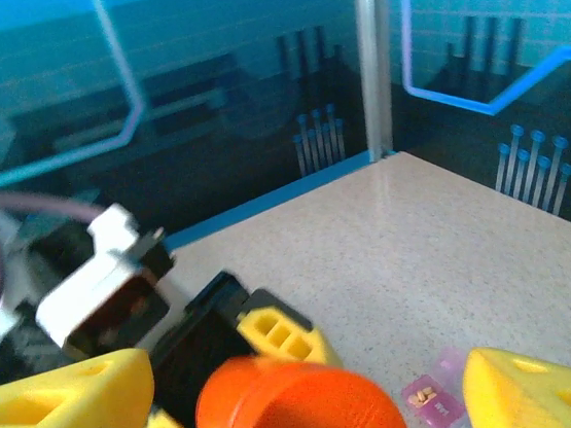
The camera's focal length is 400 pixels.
Operator: which of the pill box near (438, 400) and pixel (82, 92) does the camera see from farther away
[A] the pill box near (438, 400)
[B] pixel (82, 92)
Robot: [B] pixel (82, 92)
Operator: Guess how far pixel (458, 286) is from the lens.
[A] 1148 mm
[B] 559 mm
Robot: [B] 559 mm
Operator: Please report the distance between the lens and pixel (570, 143).
[A] 861 mm
[B] 584 mm
Robot: [B] 584 mm
Operator: Which is the closer of the two, pixel (177, 289) or pixel (18, 4)?
[A] pixel (18, 4)
[B] pixel (177, 289)
Robot: [B] pixel (177, 289)
Operator: What distance separates pixel (473, 198) from the camera?
[A] 729 mm
[B] 1305 mm
[C] 4185 mm
[D] 2337 mm
Robot: [A] 729 mm
Operator: What's the distance to pixel (260, 68) from the camera position?
[A] 2345 mm
[B] 1624 mm
[C] 780 mm
[D] 1125 mm
Robot: [C] 780 mm
Operator: Report the point-to-point distance between pixel (458, 286) and the pill box near (438, 400).
[A] 121 mm
[B] 198 mm
[C] 323 mm
Robot: [B] 198 mm
Operator: How far are pixel (18, 4) and pixel (473, 198) from each other?
[A] 1176 mm
[B] 1768 mm
[C] 521 mm
[D] 783 mm
Robot: [D] 783 mm
